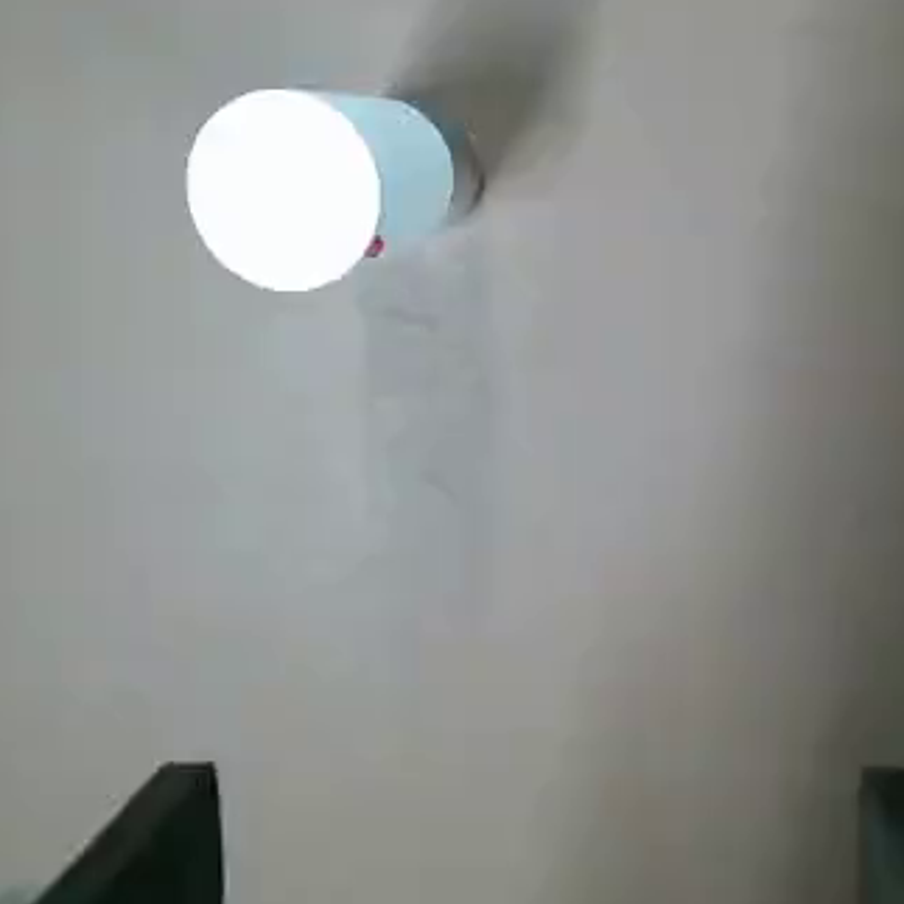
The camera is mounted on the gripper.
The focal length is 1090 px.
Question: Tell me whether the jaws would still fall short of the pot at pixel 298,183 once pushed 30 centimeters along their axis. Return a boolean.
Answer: False

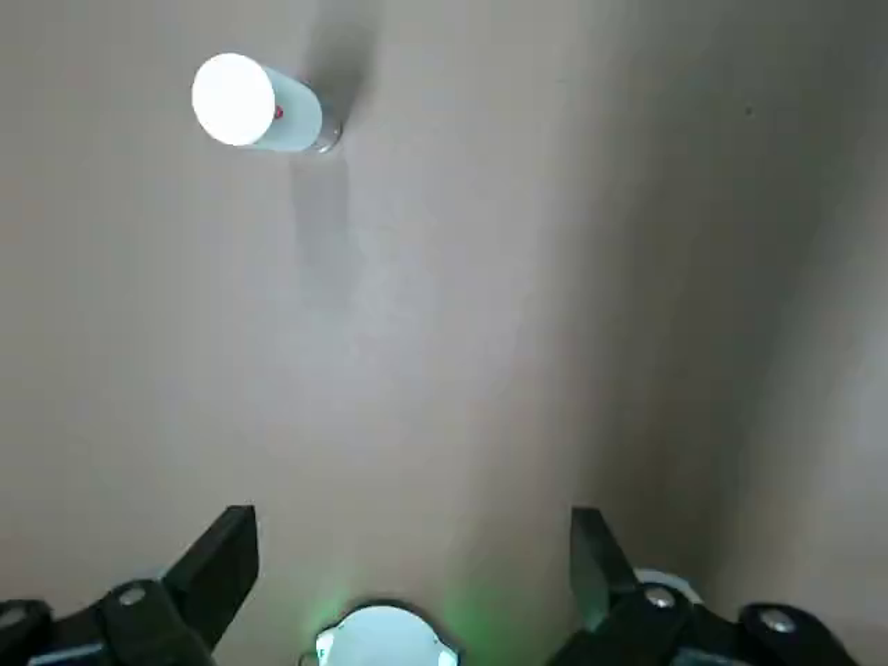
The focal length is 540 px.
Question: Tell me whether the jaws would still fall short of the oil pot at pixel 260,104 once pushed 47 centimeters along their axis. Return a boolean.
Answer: False

